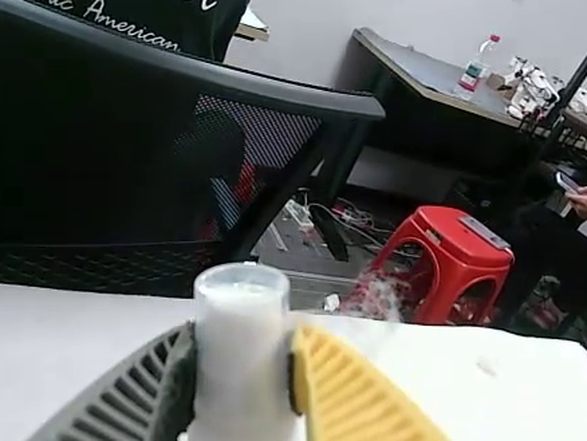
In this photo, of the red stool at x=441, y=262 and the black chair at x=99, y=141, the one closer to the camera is the black chair.
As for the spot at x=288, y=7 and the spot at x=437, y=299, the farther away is the spot at x=288, y=7.
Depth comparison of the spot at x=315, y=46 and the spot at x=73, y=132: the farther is the spot at x=315, y=46.
